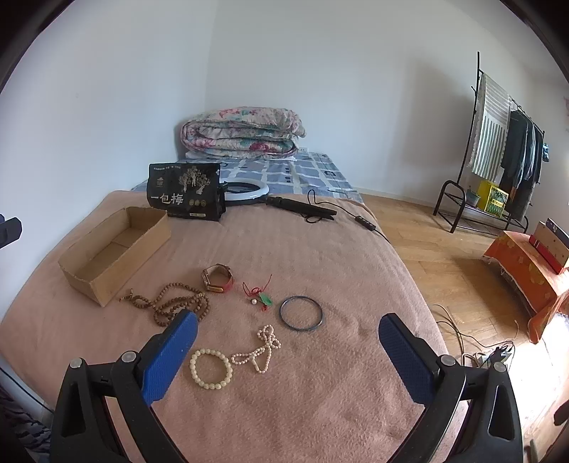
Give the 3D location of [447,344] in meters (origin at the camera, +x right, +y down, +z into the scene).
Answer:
(0.628, 0.376, 0.620)

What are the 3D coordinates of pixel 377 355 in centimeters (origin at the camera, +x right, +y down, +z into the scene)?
(13.5, 16.0, 27.7)

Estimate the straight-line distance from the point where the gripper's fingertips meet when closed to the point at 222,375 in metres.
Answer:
0.190

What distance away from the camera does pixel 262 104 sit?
1431 mm

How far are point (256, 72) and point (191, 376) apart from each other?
184.2cm

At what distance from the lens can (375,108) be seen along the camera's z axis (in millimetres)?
1414

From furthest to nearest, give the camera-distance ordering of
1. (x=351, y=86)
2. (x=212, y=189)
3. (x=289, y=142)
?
(x=351, y=86), (x=289, y=142), (x=212, y=189)

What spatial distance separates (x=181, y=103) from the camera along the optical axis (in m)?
1.051

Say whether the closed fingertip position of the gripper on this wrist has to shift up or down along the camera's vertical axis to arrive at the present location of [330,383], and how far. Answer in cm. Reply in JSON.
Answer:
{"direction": "down", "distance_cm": 14.0}

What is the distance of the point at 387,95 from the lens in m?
1.337

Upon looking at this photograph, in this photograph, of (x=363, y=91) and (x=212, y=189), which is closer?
(x=212, y=189)

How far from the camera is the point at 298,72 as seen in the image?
128.1 cm

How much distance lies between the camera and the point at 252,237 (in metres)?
0.507

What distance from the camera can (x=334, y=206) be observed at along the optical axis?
69.8 centimetres

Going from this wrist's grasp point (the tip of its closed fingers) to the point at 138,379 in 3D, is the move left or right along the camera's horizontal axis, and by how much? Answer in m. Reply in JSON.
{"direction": "left", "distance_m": 0.055}

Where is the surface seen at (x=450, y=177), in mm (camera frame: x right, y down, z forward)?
(1657, -714, 1672)

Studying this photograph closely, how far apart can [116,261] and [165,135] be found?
1029mm

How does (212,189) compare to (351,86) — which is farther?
(351,86)

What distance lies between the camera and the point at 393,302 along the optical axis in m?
0.373

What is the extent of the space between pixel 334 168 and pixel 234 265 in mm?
1045

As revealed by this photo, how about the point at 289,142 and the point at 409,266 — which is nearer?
the point at 409,266

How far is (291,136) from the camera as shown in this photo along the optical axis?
1.162 meters

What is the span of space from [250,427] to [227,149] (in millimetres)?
1310

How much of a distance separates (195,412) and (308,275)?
12.06 inches

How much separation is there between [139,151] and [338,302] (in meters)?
1.046

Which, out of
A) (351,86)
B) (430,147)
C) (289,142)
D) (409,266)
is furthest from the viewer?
(430,147)

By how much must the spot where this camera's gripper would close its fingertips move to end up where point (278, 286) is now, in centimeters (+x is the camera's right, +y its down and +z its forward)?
(-1.5, 3.1, 25.7)
